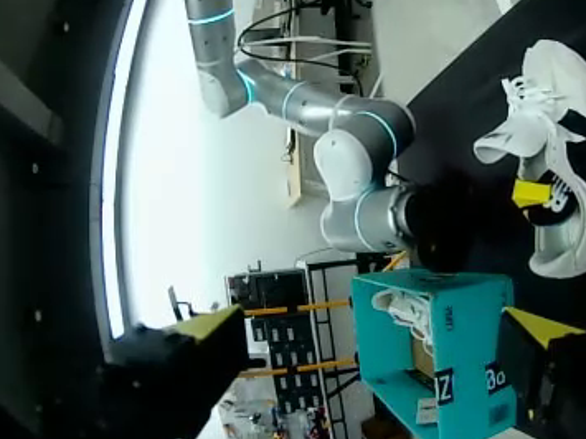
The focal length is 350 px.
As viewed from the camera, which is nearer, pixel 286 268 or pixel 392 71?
pixel 392 71

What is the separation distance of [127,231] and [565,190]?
11.362ft

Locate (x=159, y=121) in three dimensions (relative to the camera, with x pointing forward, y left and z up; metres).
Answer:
(3.269, 1.399, 0.949)

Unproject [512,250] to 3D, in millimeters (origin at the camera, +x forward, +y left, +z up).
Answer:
(462, -337, -54)

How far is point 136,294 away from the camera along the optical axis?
3112 mm

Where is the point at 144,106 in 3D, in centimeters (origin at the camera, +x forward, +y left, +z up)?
(326.5, 159.8, 111.3)

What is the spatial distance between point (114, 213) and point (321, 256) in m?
2.095

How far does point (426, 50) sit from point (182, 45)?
267.2cm

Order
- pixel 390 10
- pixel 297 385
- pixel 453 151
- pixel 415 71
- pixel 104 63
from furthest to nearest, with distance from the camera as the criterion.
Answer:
pixel 104 63 > pixel 297 385 > pixel 390 10 > pixel 415 71 > pixel 453 151

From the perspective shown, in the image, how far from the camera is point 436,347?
17.12 inches

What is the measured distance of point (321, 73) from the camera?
11.712 feet

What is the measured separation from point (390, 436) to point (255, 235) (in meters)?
2.320

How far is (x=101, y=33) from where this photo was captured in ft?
9.930

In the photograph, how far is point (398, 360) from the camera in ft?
2.711

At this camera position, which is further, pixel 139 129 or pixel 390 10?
pixel 139 129

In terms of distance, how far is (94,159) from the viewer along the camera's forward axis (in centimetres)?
294.1

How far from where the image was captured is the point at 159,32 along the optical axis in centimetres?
334.2

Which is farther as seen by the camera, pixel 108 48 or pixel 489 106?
pixel 108 48

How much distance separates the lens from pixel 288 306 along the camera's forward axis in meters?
2.805

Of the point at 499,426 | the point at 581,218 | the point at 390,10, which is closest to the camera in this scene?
the point at 581,218

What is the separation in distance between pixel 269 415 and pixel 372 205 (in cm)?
338.4

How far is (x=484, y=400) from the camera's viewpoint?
43.4 centimetres

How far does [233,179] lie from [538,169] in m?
3.140
